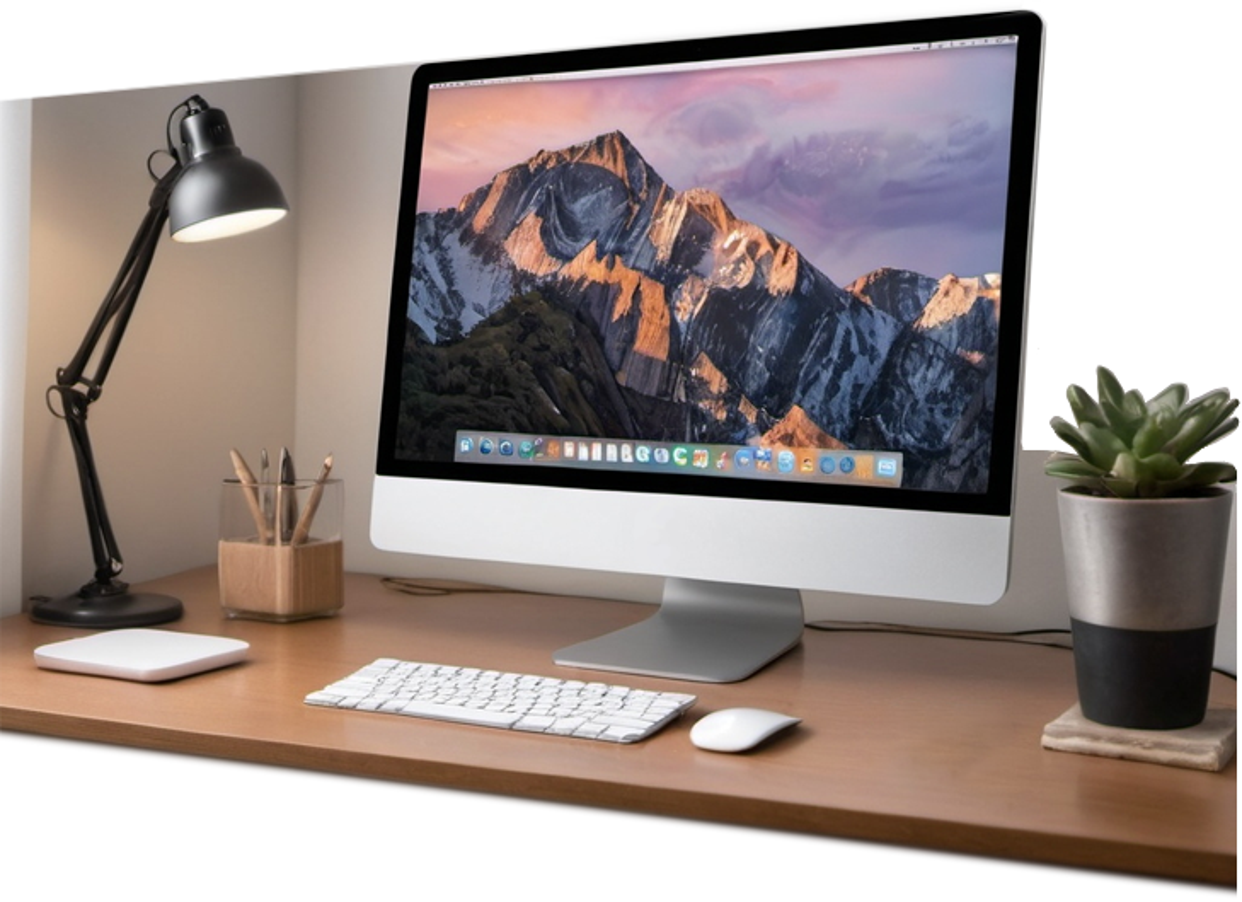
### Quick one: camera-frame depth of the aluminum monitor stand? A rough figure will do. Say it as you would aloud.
one hundred seventy-four centimetres

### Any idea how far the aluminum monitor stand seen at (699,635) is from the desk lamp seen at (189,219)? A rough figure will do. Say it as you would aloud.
fifty-six centimetres

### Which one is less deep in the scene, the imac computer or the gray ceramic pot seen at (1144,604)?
the gray ceramic pot

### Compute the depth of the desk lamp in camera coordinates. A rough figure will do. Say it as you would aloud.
one hundred seventy-six centimetres

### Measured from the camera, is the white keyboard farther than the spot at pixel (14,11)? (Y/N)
N

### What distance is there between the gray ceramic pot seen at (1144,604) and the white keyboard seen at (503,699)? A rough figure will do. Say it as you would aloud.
forty-seven centimetres

